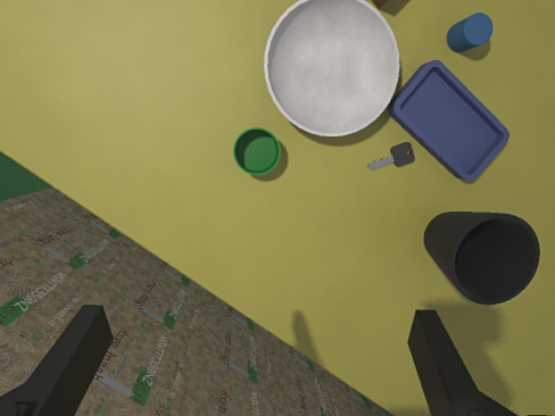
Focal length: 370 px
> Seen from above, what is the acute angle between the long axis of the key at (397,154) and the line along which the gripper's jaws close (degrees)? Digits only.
20
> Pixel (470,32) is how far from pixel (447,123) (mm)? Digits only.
86
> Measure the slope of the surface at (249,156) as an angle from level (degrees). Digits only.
0
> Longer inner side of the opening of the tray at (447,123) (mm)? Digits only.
107
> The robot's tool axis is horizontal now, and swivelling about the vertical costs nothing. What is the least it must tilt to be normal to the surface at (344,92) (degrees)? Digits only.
89
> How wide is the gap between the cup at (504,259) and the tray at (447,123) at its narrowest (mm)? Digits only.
33
